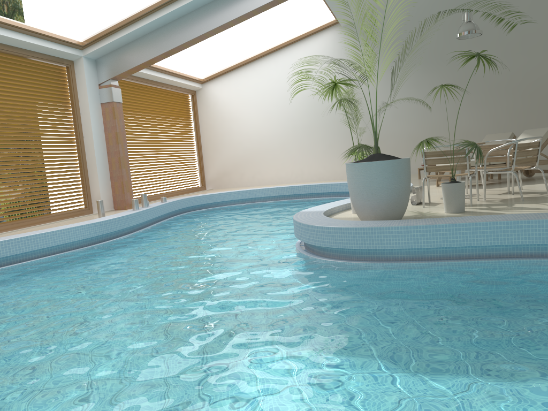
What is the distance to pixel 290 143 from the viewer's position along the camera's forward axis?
44.9ft

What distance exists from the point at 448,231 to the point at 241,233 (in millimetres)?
3414

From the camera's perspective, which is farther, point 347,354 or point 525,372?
point 347,354

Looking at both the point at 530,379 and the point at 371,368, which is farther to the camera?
the point at 371,368

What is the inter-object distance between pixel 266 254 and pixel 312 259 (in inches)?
26.2

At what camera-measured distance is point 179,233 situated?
744cm

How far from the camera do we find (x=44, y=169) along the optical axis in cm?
872

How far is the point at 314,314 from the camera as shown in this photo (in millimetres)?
3046

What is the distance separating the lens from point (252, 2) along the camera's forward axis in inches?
334

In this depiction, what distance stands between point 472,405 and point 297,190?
31.3ft

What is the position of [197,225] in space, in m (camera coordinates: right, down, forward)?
(-1.32, 0.35, 8.17)

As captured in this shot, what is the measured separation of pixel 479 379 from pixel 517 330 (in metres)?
0.62

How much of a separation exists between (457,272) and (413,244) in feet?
1.63

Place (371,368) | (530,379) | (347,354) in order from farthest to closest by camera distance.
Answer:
(347,354) > (371,368) > (530,379)

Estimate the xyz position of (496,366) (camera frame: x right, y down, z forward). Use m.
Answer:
(1.00, 0.72, 2.14)

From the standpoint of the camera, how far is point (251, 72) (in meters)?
13.8

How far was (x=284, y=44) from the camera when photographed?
13.2m

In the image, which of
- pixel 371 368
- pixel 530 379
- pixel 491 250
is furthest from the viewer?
pixel 491 250

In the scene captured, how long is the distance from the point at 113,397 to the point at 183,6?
7.78 metres

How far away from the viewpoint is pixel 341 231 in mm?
4402

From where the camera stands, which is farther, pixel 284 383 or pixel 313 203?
pixel 313 203

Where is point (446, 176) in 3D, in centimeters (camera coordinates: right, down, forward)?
(212, -36, 584)

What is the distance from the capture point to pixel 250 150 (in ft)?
46.1
